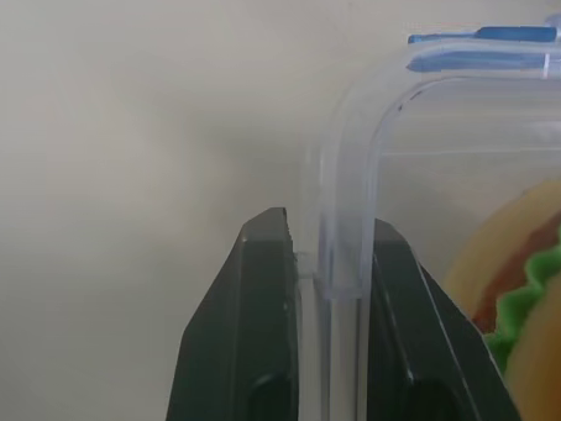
I'm trying to figure out if point (x=208, y=154) or point (x=215, y=326) is closer to the camera. Which?
Answer: point (x=215, y=326)
If I'm looking through this camera, how far away is point (x=282, y=269)?
Answer: 7.3 cm
What's the range from the camera to point (x=413, y=288)?
Answer: 7.2 cm
Tell me the distance from the viewpoint to point (x=405, y=267).
Answer: 7.6 cm
How far does point (x=405, y=267) sit from point (x=208, y=154)?
Answer: 10.2 cm
How far into the scene is point (x=371, y=311), counting from the camera?
Answer: 7.5 cm
Give me the depth of point (x=450, y=351).
Answer: 6.4 cm
